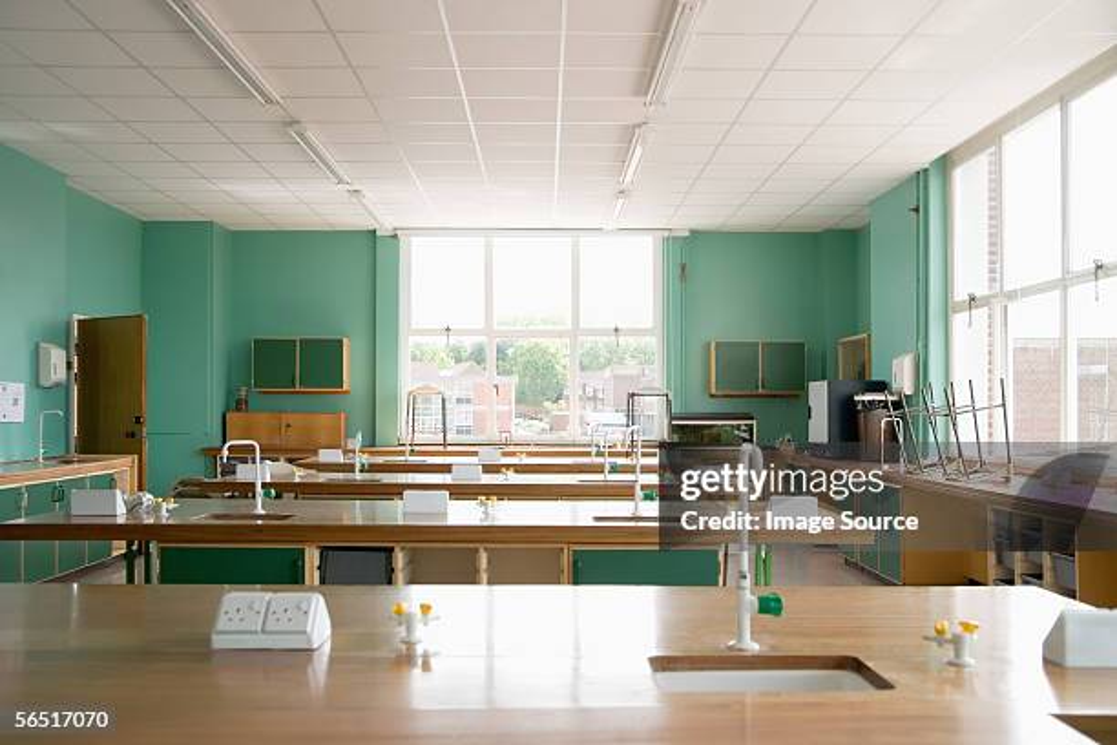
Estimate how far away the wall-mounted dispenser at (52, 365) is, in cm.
853.1
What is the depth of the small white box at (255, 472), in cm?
680.3
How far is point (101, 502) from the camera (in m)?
4.74
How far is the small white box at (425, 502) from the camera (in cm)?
483.2
